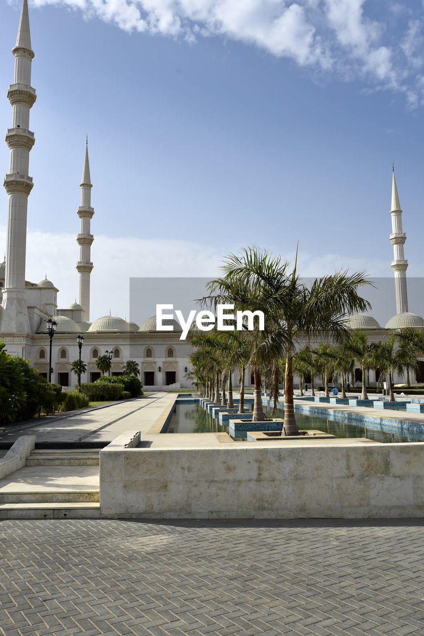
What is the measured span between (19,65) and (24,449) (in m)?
43.5

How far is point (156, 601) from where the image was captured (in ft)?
12.3

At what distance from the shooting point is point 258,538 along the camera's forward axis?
5262mm

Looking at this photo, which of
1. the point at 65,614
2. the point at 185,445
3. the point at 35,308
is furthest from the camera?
the point at 35,308

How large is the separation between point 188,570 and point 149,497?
5.73 feet

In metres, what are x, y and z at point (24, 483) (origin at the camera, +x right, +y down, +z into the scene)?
(-2.67, 2.35, 7.10)

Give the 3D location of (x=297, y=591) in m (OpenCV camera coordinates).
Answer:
(0.66, 2.12, 3.90)

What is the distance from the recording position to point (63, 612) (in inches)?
141

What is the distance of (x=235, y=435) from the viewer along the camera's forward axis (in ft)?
45.0

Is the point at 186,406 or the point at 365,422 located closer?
the point at 365,422

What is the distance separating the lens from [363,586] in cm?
401

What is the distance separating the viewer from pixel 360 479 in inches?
240

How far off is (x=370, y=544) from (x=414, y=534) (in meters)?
0.68

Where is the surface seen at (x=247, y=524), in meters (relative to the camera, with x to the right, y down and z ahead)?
(0.40, 2.37, 5.76)

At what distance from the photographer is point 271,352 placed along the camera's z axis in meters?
11.2

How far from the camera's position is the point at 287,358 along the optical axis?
11191mm

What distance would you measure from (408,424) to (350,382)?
48.8 meters

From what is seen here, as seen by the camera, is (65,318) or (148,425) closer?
(148,425)

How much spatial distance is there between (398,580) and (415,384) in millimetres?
59078

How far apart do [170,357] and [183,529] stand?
203 ft

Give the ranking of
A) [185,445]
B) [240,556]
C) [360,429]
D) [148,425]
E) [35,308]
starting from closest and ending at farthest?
[240,556], [185,445], [148,425], [360,429], [35,308]

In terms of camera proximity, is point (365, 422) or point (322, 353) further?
point (322, 353)

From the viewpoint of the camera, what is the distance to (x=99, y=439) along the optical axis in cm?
966
